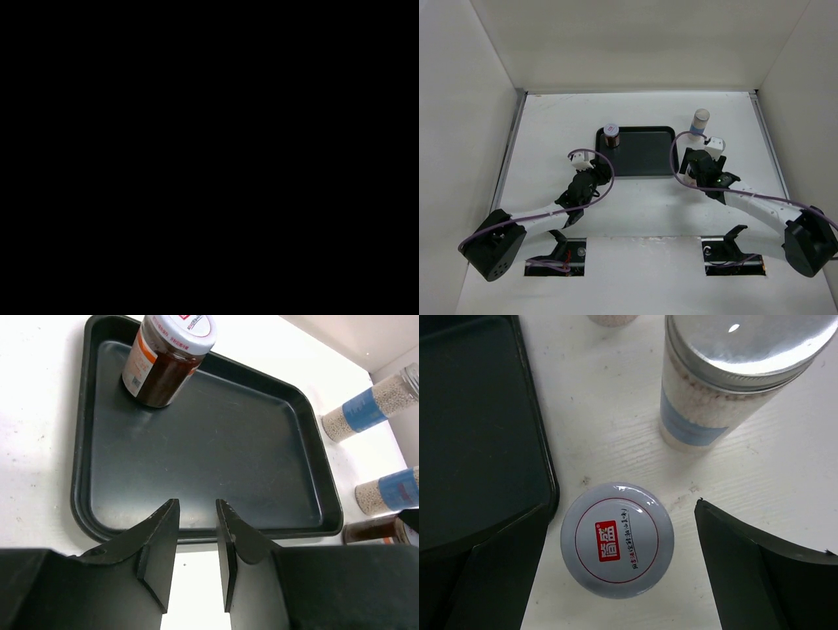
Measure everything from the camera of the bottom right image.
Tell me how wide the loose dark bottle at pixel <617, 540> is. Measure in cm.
5.8 centimetres, roughly.
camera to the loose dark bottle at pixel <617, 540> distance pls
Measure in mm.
Close to 129 millimetres.
